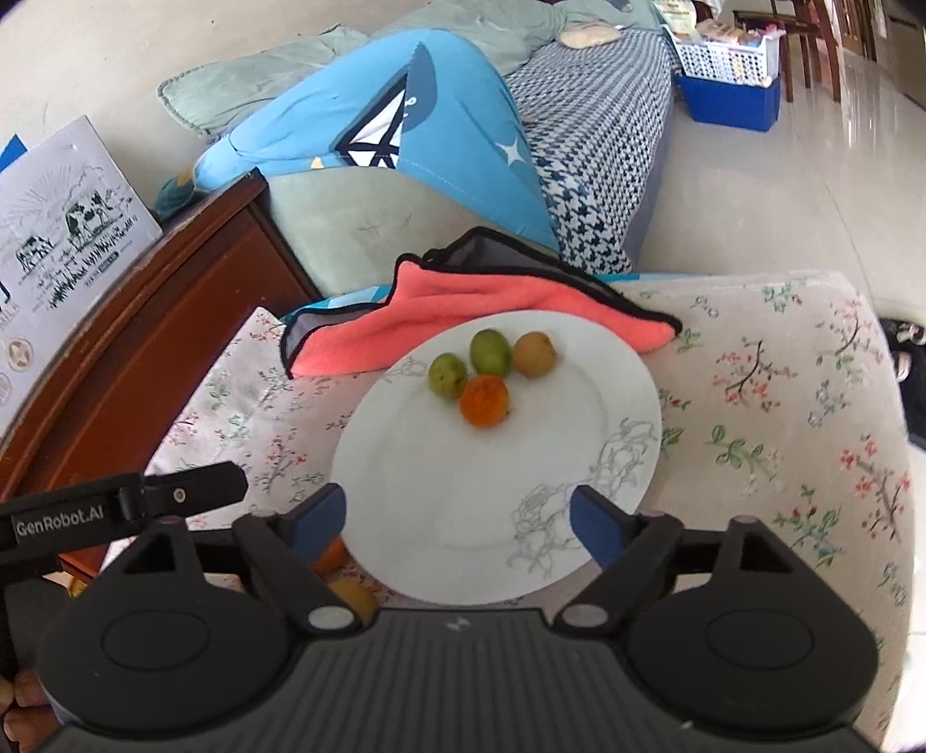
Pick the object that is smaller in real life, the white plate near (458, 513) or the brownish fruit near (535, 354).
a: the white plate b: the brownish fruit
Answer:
b
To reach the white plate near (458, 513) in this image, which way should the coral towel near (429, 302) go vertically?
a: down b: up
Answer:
a
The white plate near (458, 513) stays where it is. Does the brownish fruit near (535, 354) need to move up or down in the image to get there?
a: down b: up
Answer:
a
